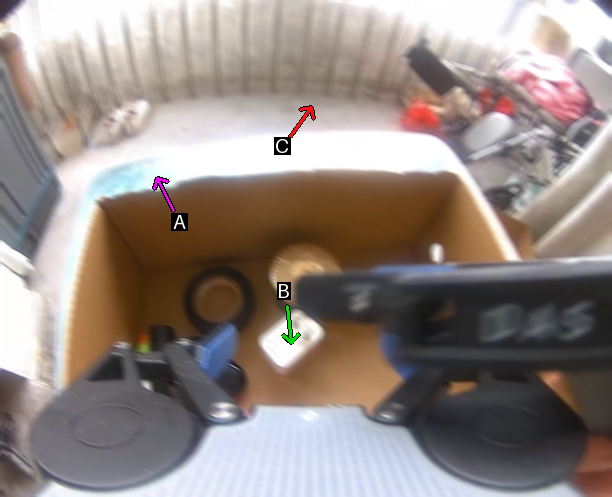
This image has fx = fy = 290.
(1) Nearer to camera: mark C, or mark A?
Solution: mark A
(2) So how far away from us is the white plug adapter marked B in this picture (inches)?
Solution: 7.9 inches
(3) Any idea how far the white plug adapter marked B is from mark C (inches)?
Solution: 55.5 inches
